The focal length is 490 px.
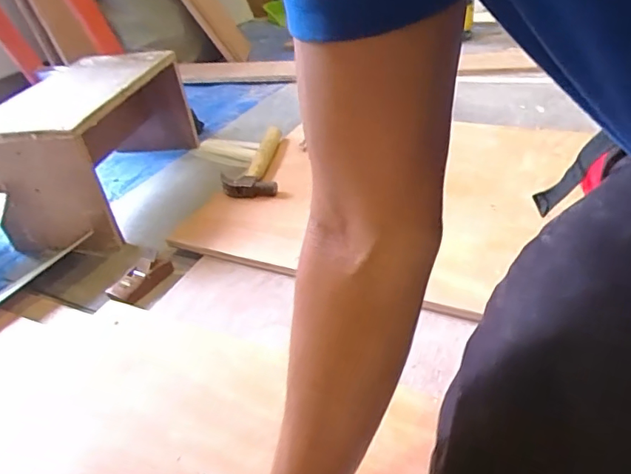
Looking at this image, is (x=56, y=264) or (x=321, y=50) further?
(x=56, y=264)

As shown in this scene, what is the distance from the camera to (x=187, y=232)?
2.874 ft

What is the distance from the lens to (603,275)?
1.050 feet

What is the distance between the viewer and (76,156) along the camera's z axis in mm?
834

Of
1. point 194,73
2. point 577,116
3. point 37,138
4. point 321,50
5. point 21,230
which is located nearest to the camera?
point 321,50

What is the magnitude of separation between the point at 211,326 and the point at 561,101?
3.310 ft

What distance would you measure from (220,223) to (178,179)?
1.160 feet

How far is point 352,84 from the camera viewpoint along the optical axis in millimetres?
230

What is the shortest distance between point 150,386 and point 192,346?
0.076 meters

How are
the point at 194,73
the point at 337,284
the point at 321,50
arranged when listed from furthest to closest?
the point at 194,73
the point at 337,284
the point at 321,50

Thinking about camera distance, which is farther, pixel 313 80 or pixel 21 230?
pixel 21 230

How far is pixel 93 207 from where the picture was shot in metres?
0.866

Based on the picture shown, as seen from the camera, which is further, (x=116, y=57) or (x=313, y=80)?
(x=116, y=57)

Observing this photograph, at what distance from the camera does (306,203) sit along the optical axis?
0.929 m

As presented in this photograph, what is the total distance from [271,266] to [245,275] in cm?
6.4

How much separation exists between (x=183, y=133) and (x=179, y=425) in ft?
2.795

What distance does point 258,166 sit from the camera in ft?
3.394

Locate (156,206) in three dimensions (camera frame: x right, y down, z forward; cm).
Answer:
(-34.5, -6.7, 107.6)

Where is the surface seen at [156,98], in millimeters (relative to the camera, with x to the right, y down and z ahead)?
(-367, -319, 1144)

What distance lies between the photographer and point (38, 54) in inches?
56.15

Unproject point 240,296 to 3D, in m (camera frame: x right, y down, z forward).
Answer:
(-0.115, 0.092, 0.762)

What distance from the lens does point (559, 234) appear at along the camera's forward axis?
0.359m

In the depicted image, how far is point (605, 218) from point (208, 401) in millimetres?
449
